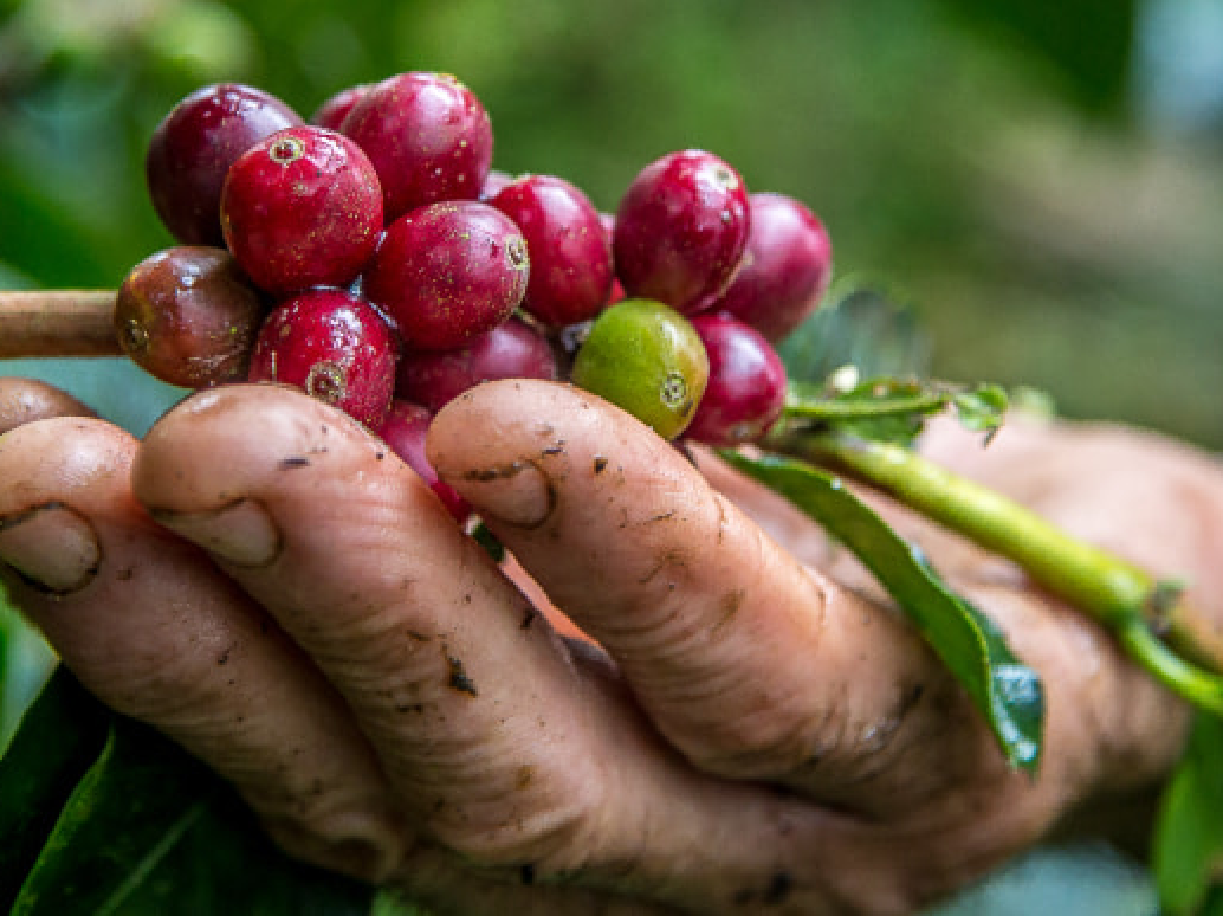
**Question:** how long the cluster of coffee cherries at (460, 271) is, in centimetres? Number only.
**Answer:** 6.3

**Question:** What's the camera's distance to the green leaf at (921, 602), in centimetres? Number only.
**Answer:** 18.3

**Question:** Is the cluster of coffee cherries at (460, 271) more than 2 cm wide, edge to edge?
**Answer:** yes

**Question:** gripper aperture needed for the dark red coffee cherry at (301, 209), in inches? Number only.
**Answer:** 0.6

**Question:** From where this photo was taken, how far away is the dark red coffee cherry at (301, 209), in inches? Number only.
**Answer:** 6.1

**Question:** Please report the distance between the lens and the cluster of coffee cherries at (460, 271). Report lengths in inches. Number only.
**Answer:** 6.2

